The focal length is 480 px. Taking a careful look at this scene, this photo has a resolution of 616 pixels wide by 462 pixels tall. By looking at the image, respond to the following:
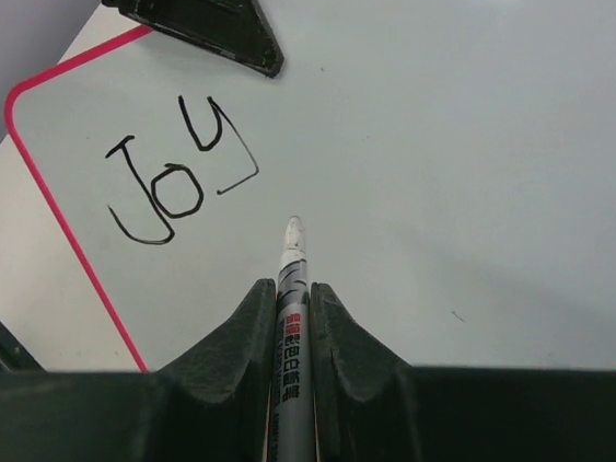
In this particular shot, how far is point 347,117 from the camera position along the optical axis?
0.290 metres

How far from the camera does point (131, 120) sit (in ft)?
0.958

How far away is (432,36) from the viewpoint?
27.0cm

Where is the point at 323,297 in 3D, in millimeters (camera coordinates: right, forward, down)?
(4, 126, 18)

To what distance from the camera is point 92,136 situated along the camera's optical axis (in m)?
0.298

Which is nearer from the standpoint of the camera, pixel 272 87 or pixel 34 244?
pixel 272 87

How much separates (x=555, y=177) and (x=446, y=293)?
0.315ft

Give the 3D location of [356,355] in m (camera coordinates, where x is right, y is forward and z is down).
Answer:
(0.009, 0.087, 0.023)

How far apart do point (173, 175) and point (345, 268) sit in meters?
0.128

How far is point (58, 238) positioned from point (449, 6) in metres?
0.479

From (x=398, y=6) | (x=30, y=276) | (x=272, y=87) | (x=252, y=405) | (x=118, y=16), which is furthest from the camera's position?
(x=118, y=16)

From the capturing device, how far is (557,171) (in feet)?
0.917

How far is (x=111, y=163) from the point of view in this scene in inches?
11.98

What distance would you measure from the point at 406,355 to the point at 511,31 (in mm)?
210

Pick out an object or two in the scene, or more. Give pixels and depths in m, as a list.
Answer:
- silver marker (293, 301): 0.130 m
- board (498, 191): 0.289 m

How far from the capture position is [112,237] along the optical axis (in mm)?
328

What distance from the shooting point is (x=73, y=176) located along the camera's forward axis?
1.015 ft

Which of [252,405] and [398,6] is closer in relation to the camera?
[252,405]
